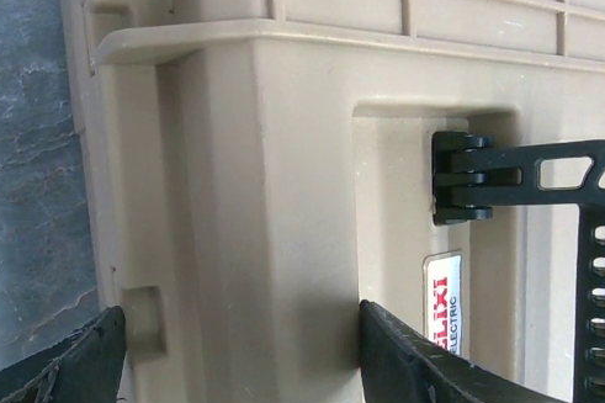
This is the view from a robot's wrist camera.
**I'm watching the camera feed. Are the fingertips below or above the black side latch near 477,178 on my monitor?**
Below

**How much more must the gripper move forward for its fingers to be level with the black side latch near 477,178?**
50 millimeters

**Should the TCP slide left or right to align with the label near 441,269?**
Right

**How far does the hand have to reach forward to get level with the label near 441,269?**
36 millimeters

